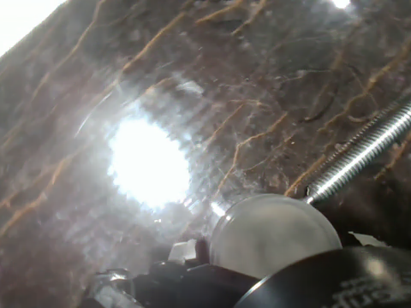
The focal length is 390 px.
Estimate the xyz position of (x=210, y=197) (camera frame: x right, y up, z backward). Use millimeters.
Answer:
(3, -31, -276)

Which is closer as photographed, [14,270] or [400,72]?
[14,270]

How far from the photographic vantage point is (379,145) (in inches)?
10.41

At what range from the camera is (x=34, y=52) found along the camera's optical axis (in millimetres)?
280

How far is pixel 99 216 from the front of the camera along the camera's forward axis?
0.270 metres

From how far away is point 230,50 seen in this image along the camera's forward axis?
0.942 feet

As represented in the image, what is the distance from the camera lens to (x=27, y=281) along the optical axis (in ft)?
0.863

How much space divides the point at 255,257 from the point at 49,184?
0.157m

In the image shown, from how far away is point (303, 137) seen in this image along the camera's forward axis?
28.3cm

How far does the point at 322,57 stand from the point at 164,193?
0.154 metres

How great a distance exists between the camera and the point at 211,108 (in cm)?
28.2

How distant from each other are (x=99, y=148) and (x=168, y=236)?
0.261 ft

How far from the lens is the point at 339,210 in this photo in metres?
0.278

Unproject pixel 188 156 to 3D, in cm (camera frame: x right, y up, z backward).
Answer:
(-1.2, -0.2, -27.8)

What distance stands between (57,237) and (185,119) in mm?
122

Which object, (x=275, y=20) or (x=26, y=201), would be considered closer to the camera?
(x=26, y=201)
